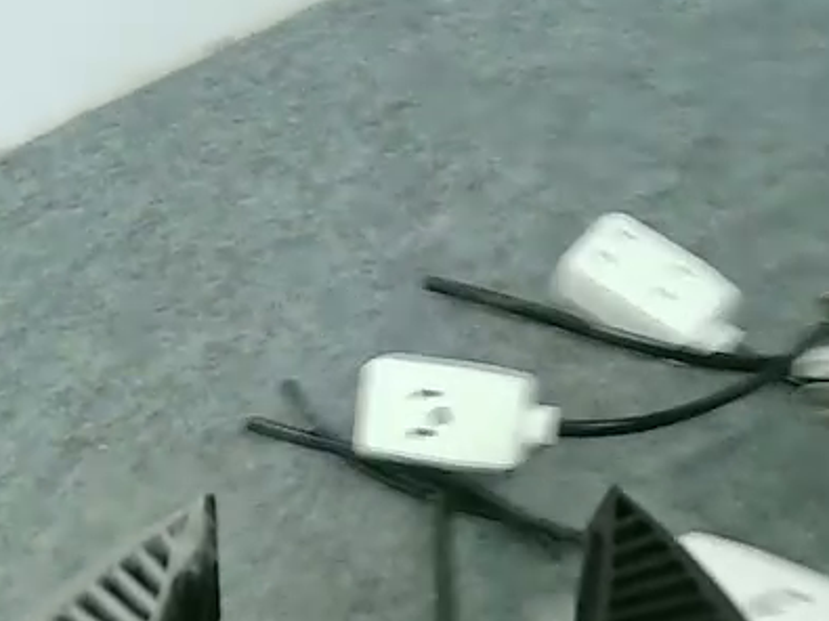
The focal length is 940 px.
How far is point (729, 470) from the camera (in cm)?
28.0
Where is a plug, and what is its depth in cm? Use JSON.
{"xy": [439, 412], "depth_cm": 28.4}
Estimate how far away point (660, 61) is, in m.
0.397
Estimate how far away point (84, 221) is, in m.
0.403
